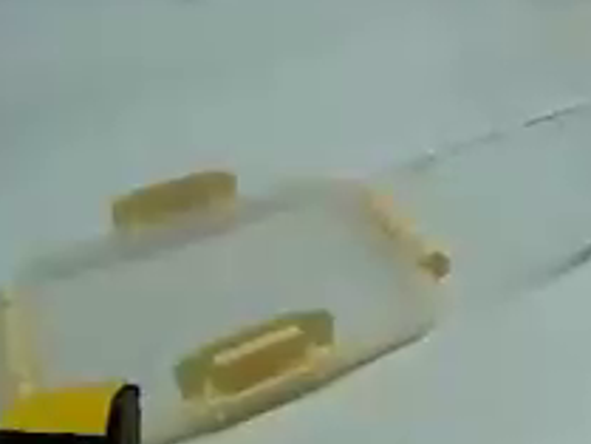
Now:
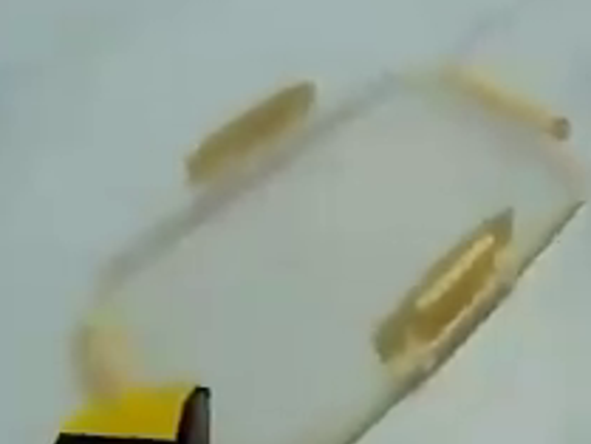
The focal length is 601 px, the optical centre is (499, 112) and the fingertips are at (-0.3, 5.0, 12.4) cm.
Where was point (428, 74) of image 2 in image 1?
[344, 192]
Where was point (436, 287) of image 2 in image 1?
[233, 350]
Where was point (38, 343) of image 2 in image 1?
out of view
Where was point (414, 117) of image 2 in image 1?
[316, 225]
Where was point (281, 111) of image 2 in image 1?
[203, 190]
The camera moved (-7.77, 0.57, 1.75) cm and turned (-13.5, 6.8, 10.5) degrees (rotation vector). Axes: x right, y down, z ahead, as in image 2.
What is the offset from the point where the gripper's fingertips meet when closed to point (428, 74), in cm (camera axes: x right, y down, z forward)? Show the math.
Match in image 1: (344, 192)
Lens distortion: small
Corrected for the turn = (344, 192) rotated by (13.5, -6.8, -10.5) degrees = (272, 85)
Parallax in x = 272 - 428 = -156 px
Pixels from centre = 272 - 499 = -227 px
Depth = (focal length * move right - pixels from centre * move ahead) / parallax = (601 * (-7.77) - (-227) * 1.75) / (-156) = (-4669.77 - (-397.25)) / (-156) = -4272.52 / (-156) = 27.4 cm
Right of the camera = (x - centre x) * depth / focal length = (428 - 499) * 27.4 / 601 = -3.2 cm
Down from the camera = (y - centre y) * depth / focal length = (74 - 112) * 27.4 / 601 = -1.7 cm
From the fingertips = (right, down, depth) - fingertips = (-3.2, -1.7, 27.4) - (-0.3, 5.0, 12.4) = (-2.9, -6.7, 15.0) cm
Would closing now pinch that exact spot? no
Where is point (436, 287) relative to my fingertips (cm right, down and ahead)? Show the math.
Match in image 1: (233, 350)
Lens distortion: too large to triangulate
Estimated depth ~ 15.4 cm
Right of the camera = (x - centre x) * depth / focal length = (436 - 499) * 15.4 / 601 = -1.6 cm
Down from the camera = (y - centre y) * depth / focal length = (287 - 112) * 15.4 / 601 = 4.5 cm
From the fingertips = (right, down, depth) - fingertips = (-1.6, 4.5, 15.4) - (-0.3, 5.0, 12.4) = (-1.3, -0.5, 3.0) cm
Would closing now pinch that exact spot? no
